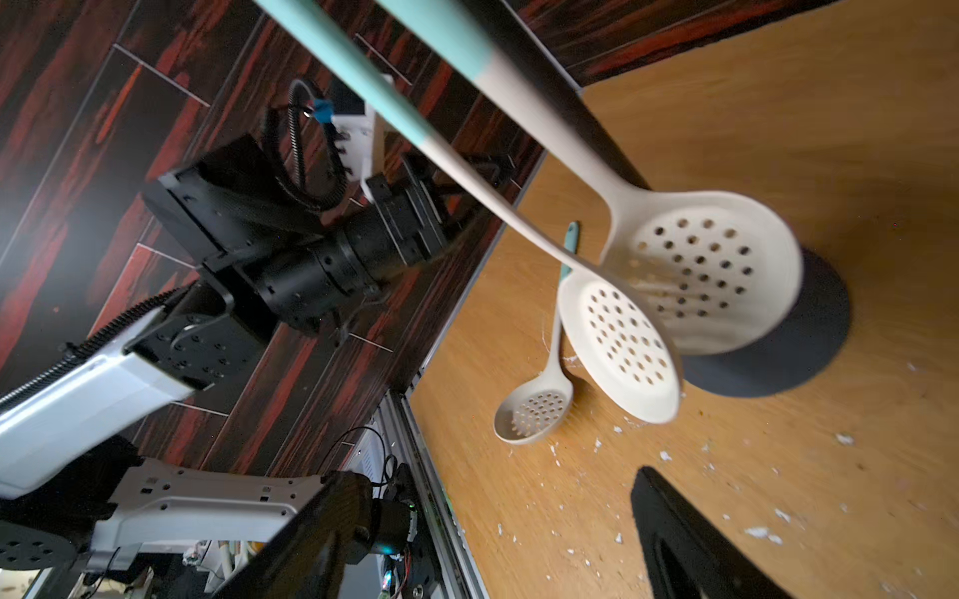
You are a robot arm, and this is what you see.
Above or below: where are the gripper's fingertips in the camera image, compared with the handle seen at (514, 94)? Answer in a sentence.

In the camera image, the gripper's fingertips are below the handle seen at (514, 94).

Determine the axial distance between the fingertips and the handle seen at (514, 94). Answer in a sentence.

In the gripper's forward direction, the gap from the tips to the handle seen at (514, 94) measures 0.096 meters.

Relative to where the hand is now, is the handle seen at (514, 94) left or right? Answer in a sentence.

With the gripper as reference, the handle seen at (514, 94) sits to the right.

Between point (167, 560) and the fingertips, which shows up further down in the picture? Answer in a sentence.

In the picture, point (167, 560) appears further down.

